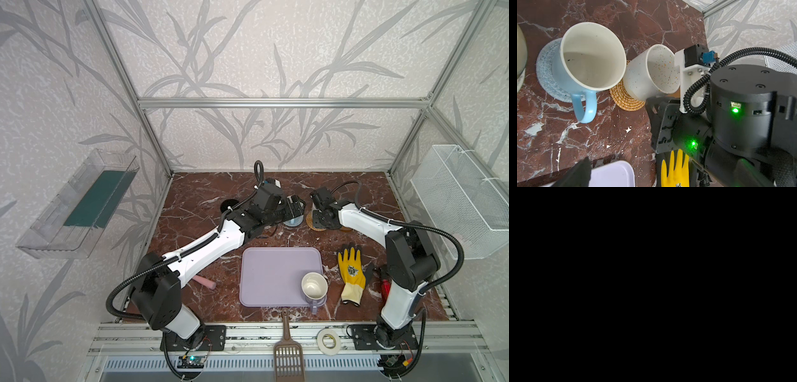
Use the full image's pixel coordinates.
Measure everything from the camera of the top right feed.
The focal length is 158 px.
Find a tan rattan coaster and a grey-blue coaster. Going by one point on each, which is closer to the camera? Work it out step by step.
Tan rattan coaster: pixel (626, 100), depth ≈ 33.7 cm
Grey-blue coaster: pixel (545, 75), depth ≈ 24.5 cm
Compare the depths: 24.5 < 33.7
Closer: grey-blue coaster
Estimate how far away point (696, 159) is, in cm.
18.8
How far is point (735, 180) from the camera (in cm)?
9.5
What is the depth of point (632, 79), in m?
0.287
